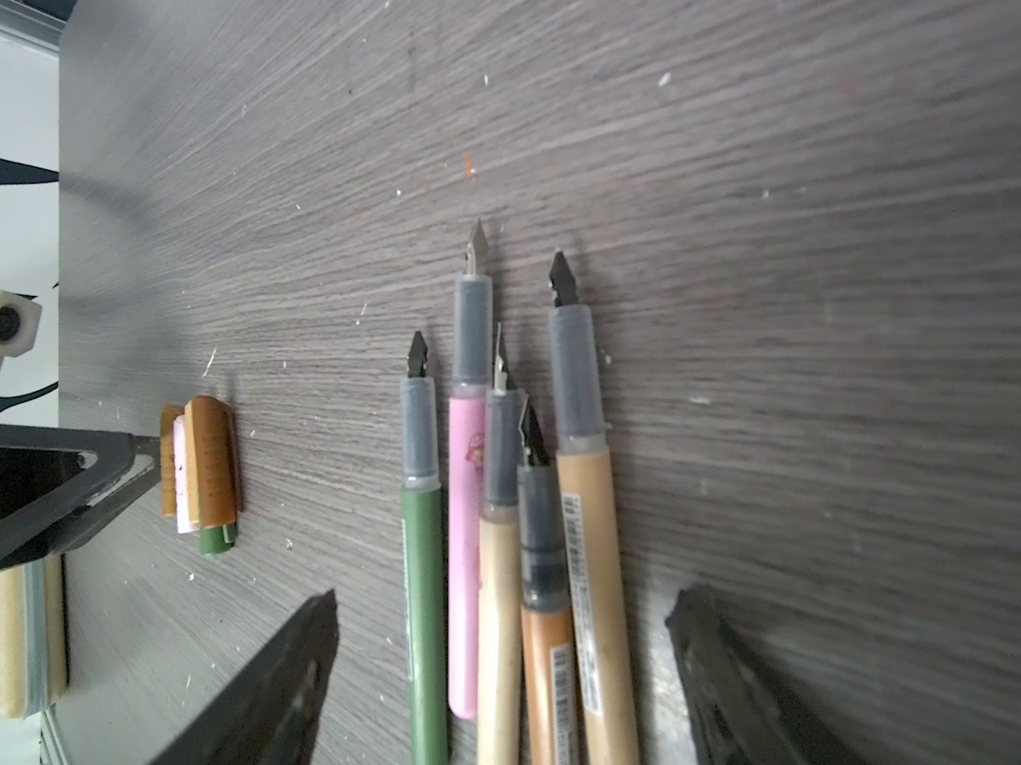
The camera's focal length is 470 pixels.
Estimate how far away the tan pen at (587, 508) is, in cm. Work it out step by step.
True size ~ 1.1 cm
Edges: (563, 511), (614, 506)
Size in pixels = sqrt((614 - 563)**2 + (511 - 506)**2) = 51 px
Distance = focal length * true size / size in pixels = 470 * 1.1 / 51 = 10.1 cm
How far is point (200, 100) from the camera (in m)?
0.266
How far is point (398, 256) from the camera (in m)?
0.156
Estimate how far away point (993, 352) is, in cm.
6.9
